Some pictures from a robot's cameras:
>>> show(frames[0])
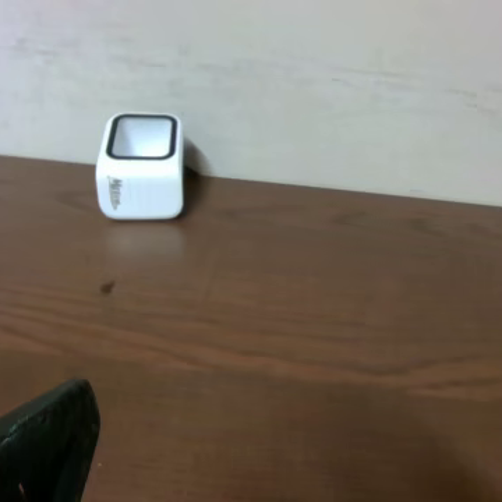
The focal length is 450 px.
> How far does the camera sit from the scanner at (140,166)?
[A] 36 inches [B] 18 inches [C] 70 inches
[B]
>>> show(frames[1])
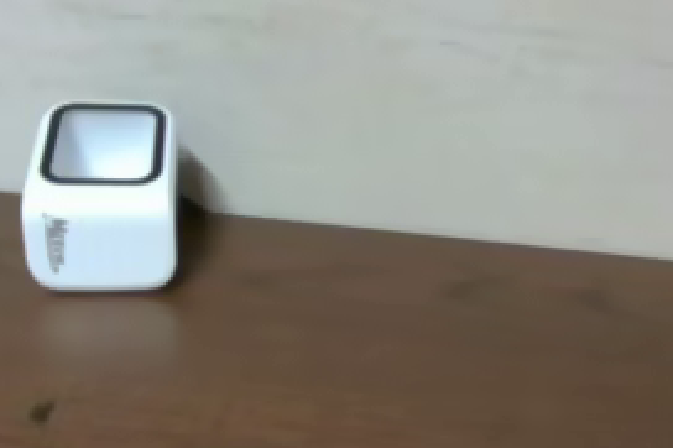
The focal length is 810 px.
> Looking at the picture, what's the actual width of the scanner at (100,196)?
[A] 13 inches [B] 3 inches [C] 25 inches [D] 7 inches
[B]
